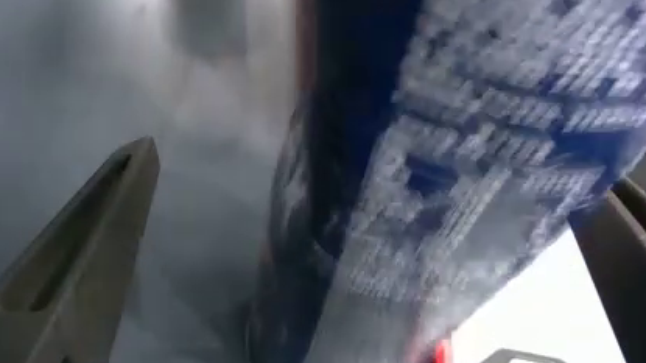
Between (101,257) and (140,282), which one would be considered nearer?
(101,257)

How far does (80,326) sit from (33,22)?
276mm

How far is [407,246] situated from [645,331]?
0.143 ft

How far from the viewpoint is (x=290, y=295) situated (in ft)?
0.42

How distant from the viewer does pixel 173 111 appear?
0.861 ft

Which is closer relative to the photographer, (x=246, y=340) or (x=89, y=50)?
(x=246, y=340)

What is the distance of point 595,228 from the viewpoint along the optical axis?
0.345 ft

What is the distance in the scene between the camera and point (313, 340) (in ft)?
0.44

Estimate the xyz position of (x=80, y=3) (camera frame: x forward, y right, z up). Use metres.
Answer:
(0.310, -0.148, 0.108)

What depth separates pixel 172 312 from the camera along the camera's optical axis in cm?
20.4

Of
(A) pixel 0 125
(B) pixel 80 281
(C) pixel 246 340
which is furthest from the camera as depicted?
(A) pixel 0 125

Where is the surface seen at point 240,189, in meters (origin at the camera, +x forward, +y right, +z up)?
(0.239, -0.039, -0.004)

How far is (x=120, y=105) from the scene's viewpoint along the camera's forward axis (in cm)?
26.1

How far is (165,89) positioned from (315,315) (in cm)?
18.6

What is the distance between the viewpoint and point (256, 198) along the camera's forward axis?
0.24 metres

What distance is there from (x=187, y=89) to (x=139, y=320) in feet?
0.41

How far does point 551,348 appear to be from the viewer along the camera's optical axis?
0.98 meters

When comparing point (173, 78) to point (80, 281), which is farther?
point (173, 78)

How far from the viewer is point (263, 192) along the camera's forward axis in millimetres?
240

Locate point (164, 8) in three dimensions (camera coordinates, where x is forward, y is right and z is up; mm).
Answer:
(314, -98, 106)

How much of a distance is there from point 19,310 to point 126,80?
0.22 metres

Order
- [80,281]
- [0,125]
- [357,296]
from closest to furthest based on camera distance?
[80,281]
[357,296]
[0,125]
